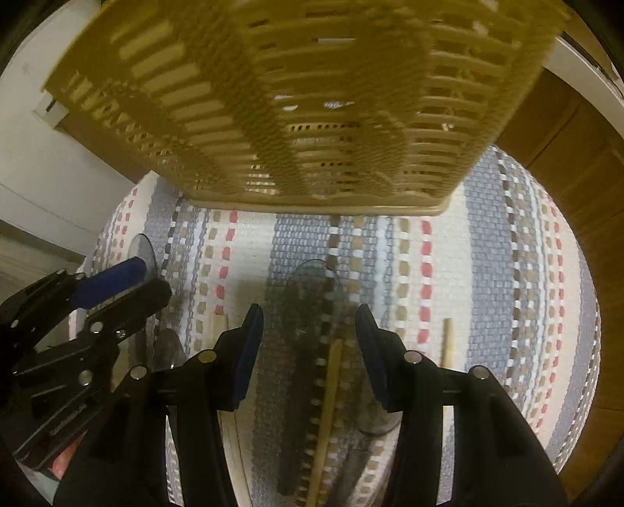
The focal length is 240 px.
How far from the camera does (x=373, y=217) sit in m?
0.141

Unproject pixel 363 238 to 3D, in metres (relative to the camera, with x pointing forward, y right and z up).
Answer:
(0.139, 0.031, 0.009)

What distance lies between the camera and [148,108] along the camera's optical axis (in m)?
0.061

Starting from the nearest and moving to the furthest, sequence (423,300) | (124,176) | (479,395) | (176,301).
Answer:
1. (479,395)
2. (423,300)
3. (176,301)
4. (124,176)

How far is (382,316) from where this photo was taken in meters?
0.128

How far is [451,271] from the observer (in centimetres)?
12.6

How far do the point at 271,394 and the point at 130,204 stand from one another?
0.696 ft

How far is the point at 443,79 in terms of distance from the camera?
0.045m

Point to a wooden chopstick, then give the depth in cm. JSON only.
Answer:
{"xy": [327, 406], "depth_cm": 12.0}

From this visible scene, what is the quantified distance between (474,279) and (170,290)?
177mm

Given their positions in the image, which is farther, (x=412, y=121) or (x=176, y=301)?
(x=176, y=301)

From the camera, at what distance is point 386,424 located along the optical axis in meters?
0.111

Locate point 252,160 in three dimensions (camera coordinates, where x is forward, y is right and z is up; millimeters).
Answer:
(99, -26, 42)

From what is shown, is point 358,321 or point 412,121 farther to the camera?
point 358,321

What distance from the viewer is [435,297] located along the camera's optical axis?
0.407 ft

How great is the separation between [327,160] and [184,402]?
0.103 metres

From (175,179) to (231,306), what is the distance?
90mm

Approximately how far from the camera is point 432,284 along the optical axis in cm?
12.6
